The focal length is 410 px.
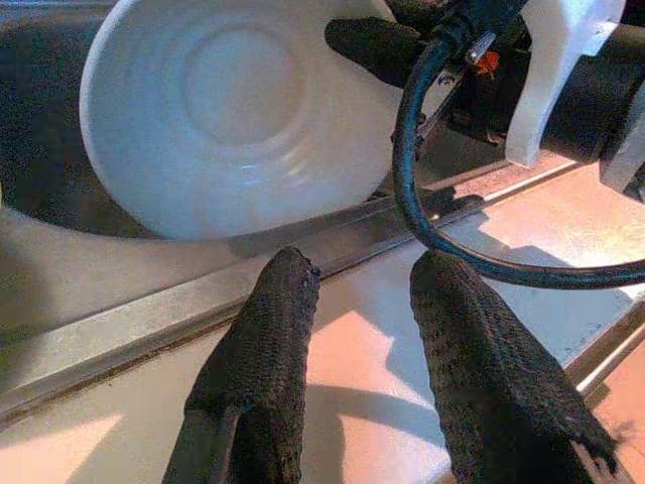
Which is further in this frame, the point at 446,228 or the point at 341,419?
the point at 446,228

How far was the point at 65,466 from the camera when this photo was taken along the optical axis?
9.9 cm

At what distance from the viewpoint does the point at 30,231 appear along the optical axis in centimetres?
14.9

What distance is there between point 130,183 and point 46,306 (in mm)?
81

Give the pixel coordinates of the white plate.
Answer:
[232, 111]

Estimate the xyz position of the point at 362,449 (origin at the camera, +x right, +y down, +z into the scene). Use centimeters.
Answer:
(1.0, 5.6, 11.1)

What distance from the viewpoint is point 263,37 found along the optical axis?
0.613ft

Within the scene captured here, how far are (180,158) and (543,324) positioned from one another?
180 millimetres

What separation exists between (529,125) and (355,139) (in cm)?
10.6

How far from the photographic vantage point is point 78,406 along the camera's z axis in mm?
108

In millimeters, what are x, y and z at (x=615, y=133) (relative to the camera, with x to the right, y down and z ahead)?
(88, -33, 123)

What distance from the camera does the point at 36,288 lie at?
13.1 cm

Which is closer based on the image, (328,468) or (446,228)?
(328,468)

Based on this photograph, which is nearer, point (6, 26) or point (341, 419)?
point (341, 419)

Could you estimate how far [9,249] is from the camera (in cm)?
14.1

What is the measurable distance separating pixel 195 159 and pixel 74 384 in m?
0.130

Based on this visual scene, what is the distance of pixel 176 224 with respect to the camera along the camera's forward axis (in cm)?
21.5

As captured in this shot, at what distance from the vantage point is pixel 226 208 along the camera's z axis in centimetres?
22.6
